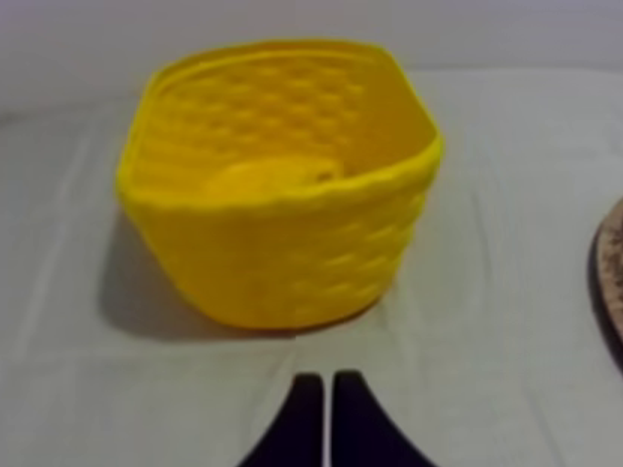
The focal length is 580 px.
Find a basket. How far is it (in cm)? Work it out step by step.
Location: (279, 248)
Opposite edges: (116, 184), (431, 184)
Apparent span = 431 - 116 = 315 px
Actual span ~ 18.2 cm
Depth = focal length * actual span / apparent span = 580 * 18.2 / 315 = 33.5 cm
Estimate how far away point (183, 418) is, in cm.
33.6
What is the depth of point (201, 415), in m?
0.337
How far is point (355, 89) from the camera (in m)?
0.470
